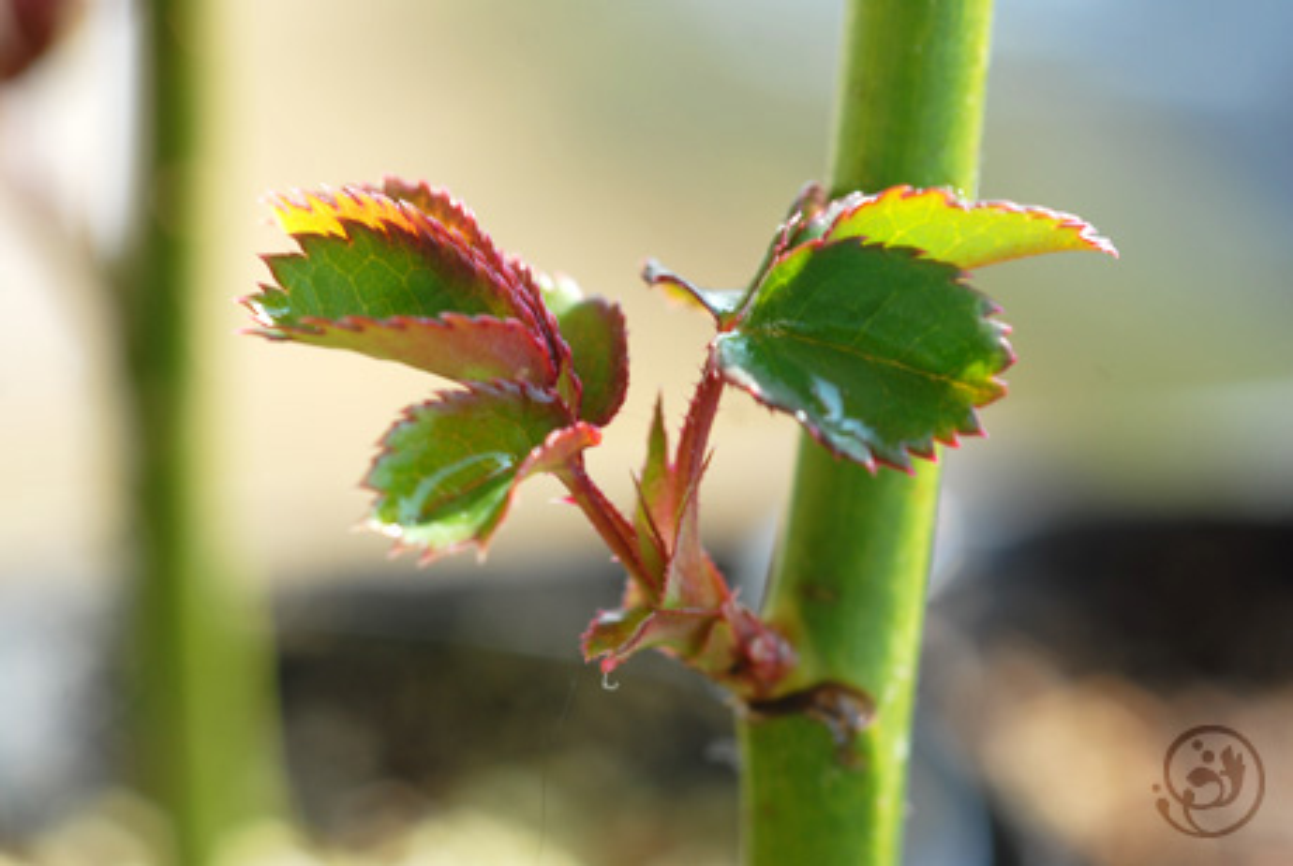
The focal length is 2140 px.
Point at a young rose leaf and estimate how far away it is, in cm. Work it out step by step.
Location: (406, 288)
Opposite edges: (268, 257), (563, 341)
Apparent size = sqrt((563 - 268)^2 + (341 - 257)^2) = 307 px
Physical size ≈ 1.7 cm
Depth = focal length * physical size / apparent size = 2140 * 1.7 / 307 = 11.9 cm
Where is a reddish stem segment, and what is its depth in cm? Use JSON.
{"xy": [602, 515], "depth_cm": 11.6}
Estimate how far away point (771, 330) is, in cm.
11.3
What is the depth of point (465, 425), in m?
0.11
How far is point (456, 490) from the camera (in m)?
0.11
